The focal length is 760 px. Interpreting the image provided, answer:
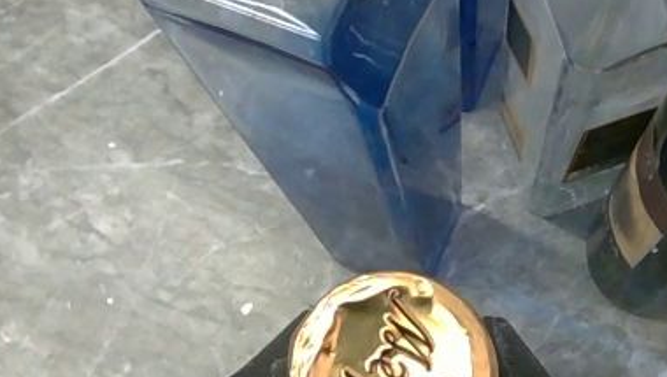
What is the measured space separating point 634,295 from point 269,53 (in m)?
0.255

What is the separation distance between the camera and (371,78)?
18.8 cm

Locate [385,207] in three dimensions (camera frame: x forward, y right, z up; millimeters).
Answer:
(269, 19, -7)

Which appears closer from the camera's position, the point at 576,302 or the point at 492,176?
the point at 576,302

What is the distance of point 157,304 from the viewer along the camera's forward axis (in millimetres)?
449

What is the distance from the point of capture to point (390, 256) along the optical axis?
0.353m

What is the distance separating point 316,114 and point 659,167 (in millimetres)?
128

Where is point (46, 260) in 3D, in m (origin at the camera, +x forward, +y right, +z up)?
(0.468, -0.166, -0.043)

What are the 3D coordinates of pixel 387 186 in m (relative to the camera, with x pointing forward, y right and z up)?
(0.248, 0.018, 0.000)

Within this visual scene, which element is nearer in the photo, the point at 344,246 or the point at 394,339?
the point at 394,339

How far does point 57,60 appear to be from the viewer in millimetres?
510

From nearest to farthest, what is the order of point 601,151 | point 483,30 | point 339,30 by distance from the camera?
point 339,30 → point 601,151 → point 483,30

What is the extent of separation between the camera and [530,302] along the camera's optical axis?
1.355 feet

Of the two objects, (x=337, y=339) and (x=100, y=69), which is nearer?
(x=337, y=339)

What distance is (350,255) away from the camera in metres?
0.395

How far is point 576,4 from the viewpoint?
0.252 metres

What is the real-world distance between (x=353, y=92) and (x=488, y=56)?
239mm

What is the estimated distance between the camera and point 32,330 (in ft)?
1.498

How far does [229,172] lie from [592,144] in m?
0.229

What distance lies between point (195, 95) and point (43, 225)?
0.389 ft

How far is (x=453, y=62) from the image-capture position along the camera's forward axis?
0.822 ft

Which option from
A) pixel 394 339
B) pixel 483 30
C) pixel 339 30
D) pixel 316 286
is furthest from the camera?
pixel 316 286
